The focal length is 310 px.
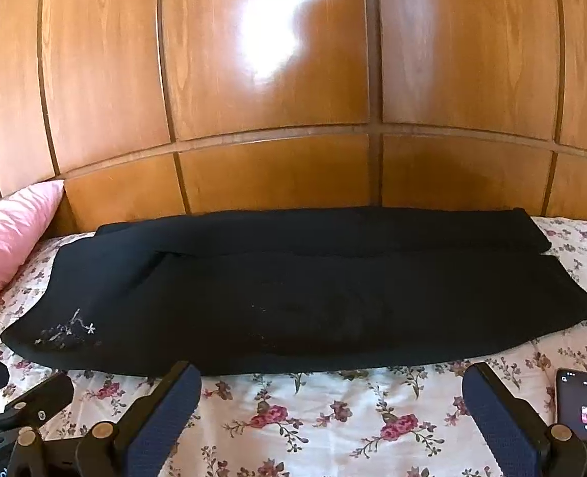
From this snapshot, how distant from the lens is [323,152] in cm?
56.9

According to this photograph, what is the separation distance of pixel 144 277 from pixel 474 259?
458mm

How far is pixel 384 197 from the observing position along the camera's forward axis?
590 mm

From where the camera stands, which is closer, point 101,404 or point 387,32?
point 101,404

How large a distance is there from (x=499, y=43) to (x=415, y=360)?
1.851ft

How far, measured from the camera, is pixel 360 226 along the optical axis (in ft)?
1.469

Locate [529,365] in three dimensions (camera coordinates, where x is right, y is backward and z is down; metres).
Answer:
(0.233, -0.228, 0.123)

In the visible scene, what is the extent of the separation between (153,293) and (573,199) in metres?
0.843

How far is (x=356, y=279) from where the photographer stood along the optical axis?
1.176ft

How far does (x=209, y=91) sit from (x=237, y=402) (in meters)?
0.530

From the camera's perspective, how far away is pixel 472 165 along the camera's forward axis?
52.5 centimetres

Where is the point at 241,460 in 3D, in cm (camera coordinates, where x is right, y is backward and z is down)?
(-4.4, -19.2, 16.5)

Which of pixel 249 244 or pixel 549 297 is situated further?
pixel 249 244

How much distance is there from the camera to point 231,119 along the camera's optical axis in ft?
1.849

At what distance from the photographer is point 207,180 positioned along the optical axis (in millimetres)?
630

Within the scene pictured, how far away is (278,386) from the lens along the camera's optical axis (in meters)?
0.254

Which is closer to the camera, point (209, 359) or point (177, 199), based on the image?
point (209, 359)
